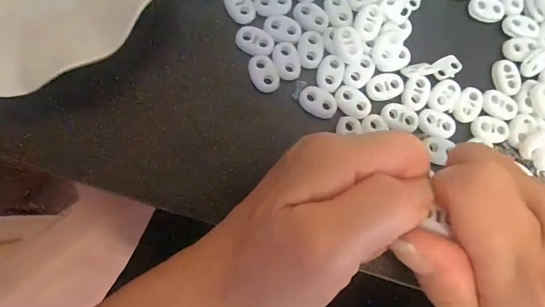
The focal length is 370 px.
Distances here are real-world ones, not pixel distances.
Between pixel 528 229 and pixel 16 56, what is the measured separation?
0.778ft

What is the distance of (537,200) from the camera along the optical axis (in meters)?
0.13

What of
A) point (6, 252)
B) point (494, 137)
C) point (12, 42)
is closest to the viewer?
point (12, 42)

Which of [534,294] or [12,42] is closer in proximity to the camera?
[534,294]

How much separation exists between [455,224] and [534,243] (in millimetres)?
24

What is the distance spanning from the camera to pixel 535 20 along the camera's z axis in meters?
0.24

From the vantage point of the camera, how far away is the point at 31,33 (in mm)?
194

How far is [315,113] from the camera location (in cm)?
21.2

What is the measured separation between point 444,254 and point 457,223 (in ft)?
0.04

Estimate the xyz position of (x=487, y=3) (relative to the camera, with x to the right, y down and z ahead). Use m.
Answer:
(0.138, -0.096, 0.235)

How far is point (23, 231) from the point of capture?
748 mm

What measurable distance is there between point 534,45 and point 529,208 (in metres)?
0.16

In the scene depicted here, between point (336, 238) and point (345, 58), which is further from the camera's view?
point (345, 58)

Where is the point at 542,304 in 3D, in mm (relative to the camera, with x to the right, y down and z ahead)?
(84, 47, 114)

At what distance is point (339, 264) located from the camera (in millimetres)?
119

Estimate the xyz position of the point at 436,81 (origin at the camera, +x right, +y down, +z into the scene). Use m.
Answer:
(0.101, -0.044, 0.225)

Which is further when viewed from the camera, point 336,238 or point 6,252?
point 6,252

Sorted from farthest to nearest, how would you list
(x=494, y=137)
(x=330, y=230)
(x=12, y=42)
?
(x=494, y=137), (x=12, y=42), (x=330, y=230)

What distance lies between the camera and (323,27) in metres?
0.22

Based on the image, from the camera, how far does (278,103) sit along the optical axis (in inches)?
8.40

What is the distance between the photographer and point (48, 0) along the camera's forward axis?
0.674ft

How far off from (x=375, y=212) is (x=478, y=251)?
0.129ft

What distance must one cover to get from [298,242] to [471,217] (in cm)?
6.2
